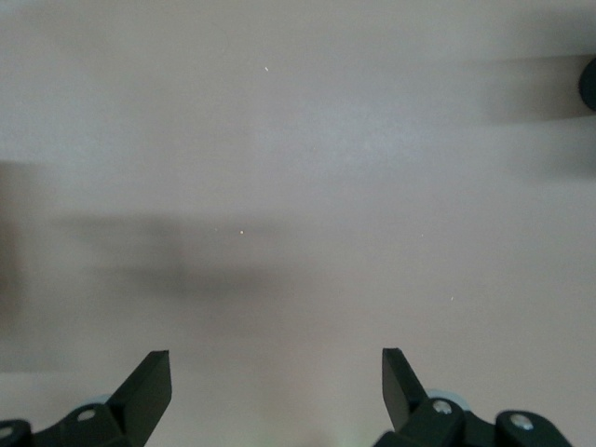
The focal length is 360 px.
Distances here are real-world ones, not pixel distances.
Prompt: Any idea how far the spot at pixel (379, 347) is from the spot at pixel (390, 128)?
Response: 15.4 inches

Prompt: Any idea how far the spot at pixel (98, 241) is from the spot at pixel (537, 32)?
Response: 32.1 inches

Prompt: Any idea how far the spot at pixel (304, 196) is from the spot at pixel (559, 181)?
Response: 17.1 inches

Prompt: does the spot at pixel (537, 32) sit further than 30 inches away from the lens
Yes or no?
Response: no

